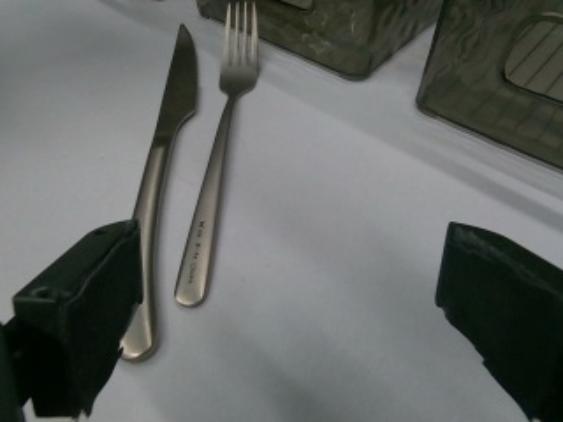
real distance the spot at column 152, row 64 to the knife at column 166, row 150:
9.0 cm
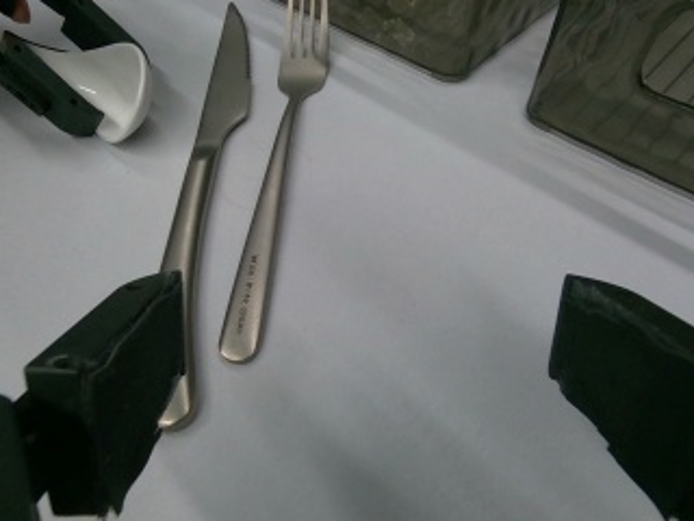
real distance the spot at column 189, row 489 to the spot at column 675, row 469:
11.1 cm
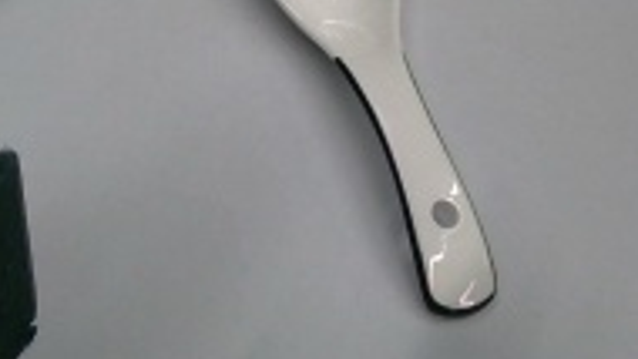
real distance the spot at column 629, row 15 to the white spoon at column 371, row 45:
9.6 cm
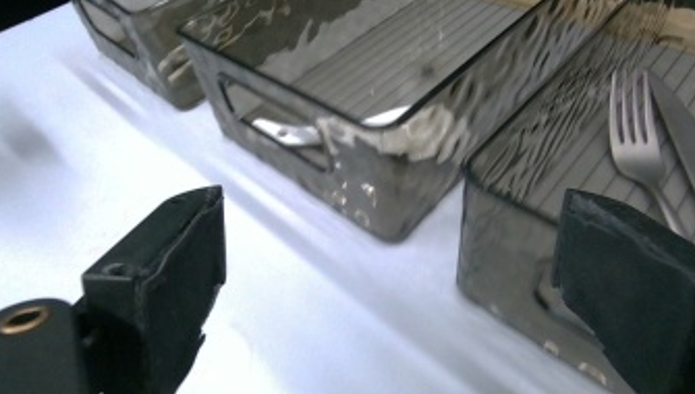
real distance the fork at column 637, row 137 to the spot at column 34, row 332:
27.5 cm
